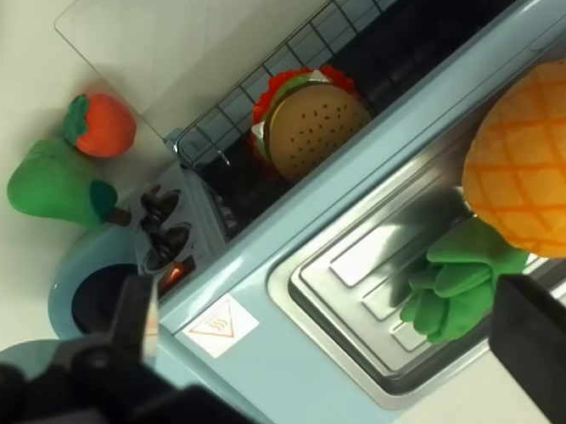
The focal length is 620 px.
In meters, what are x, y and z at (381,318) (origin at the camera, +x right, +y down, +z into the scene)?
(0.060, 0.067, 0.402)

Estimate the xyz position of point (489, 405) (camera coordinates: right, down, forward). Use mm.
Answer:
(221, 211, 711)

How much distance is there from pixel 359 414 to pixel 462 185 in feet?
0.56

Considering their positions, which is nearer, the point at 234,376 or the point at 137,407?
the point at 137,407

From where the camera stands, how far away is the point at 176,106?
0.49 metres

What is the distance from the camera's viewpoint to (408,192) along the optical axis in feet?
1.19

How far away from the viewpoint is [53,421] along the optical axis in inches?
4.21

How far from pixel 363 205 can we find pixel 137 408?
271 millimetres

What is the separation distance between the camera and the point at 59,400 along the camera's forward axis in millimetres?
107

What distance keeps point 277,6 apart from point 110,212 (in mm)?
206

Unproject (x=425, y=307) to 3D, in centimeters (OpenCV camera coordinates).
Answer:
(7.9, 5.4, 36.5)

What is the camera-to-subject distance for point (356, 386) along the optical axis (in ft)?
1.34

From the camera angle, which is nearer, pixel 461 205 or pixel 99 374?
pixel 99 374

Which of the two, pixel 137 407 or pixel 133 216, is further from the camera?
pixel 133 216

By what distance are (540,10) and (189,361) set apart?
0.863 feet

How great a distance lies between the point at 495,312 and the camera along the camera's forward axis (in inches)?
6.59

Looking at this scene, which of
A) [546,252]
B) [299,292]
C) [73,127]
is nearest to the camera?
[546,252]

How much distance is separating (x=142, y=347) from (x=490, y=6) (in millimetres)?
357

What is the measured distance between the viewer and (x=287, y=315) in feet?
1.21

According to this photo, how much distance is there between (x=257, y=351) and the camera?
0.38m

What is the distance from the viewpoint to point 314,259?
37.1 cm

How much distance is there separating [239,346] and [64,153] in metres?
0.21

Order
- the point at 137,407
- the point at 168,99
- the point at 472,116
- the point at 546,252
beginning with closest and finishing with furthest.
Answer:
the point at 137,407
the point at 546,252
the point at 472,116
the point at 168,99
